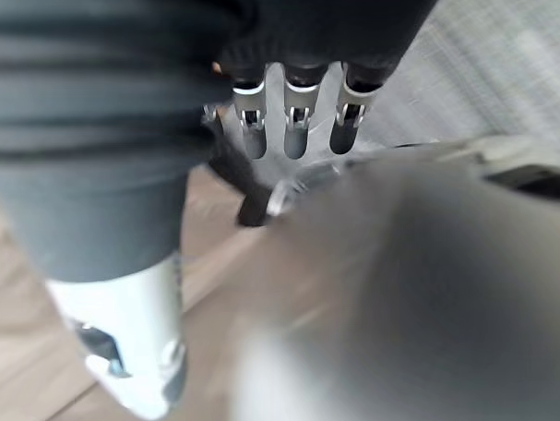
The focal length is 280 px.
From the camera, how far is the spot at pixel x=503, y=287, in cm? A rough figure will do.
12 cm
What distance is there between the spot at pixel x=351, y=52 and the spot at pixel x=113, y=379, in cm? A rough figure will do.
11 cm
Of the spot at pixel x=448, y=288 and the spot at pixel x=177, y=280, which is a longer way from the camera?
the spot at pixel x=448, y=288
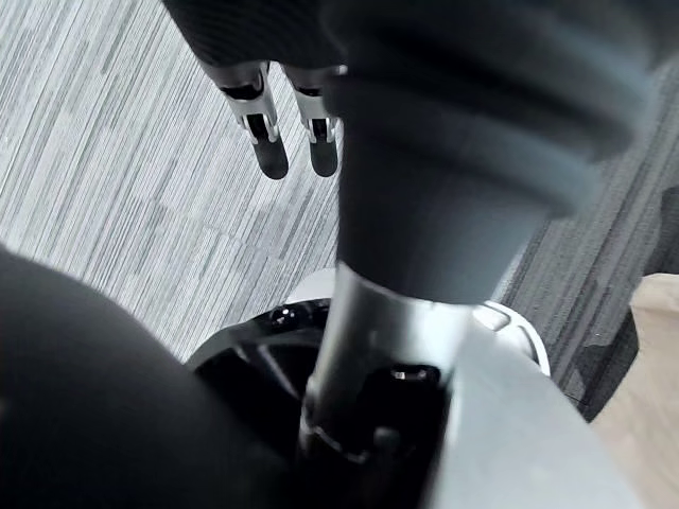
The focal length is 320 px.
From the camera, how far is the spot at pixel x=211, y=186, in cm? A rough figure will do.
66 cm
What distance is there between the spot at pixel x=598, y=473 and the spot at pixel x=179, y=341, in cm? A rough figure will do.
74 cm
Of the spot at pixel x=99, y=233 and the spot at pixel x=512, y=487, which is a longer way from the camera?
the spot at pixel x=99, y=233
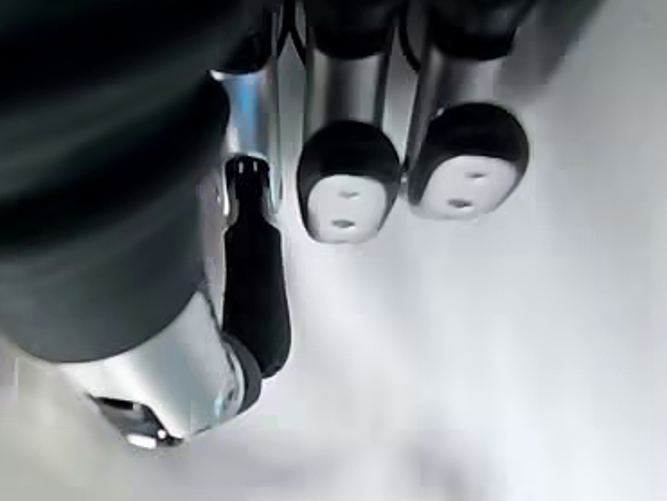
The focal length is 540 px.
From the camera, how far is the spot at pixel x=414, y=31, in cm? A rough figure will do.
12 cm
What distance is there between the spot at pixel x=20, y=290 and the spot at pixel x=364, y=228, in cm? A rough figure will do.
7 cm
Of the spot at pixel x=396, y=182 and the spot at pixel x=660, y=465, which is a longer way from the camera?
the spot at pixel x=660, y=465
